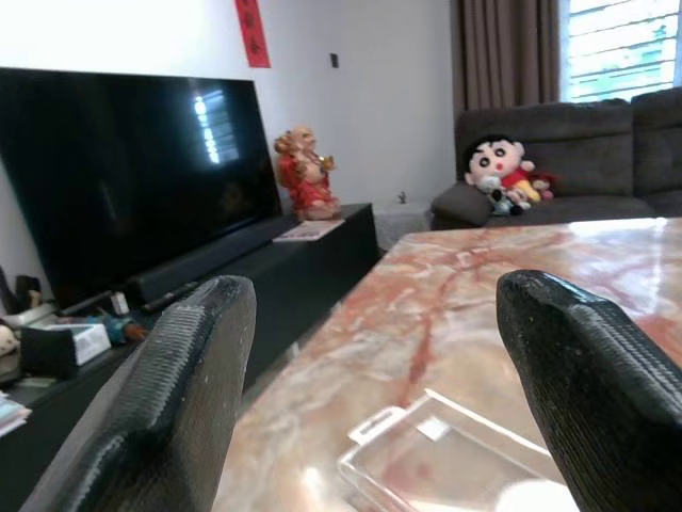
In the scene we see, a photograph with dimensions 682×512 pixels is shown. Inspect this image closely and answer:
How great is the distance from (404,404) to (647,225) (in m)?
0.62

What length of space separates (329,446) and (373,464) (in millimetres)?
47

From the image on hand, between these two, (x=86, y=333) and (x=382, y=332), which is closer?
(x=382, y=332)

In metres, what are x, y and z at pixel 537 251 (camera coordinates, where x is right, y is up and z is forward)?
(0.329, 0.007, 0.720)

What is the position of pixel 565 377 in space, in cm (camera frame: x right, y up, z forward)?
(3.8, -2.0, 7.2)

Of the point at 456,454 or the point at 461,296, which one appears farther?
the point at 461,296

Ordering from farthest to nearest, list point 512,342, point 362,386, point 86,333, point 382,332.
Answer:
1. point 86,333
2. point 382,332
3. point 362,386
4. point 512,342

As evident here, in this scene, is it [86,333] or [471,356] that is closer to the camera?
[471,356]

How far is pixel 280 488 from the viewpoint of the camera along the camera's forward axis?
328 mm

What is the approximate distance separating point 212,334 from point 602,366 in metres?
0.06

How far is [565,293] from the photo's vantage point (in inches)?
3.12

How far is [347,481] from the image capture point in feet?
1.05

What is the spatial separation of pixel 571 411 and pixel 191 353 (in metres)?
0.06

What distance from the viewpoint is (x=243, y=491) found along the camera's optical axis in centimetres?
33.3

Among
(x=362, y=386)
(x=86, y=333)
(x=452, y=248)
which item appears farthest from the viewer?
(x=86, y=333)

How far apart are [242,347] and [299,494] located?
276mm

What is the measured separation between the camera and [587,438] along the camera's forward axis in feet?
0.22

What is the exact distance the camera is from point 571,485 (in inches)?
2.89

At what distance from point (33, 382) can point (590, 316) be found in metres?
1.13

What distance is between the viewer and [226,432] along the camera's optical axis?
80 millimetres

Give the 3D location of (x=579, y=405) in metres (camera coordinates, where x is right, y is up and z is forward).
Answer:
(0.038, -0.024, 0.068)

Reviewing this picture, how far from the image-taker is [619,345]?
64 millimetres

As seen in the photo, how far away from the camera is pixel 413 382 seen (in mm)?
427
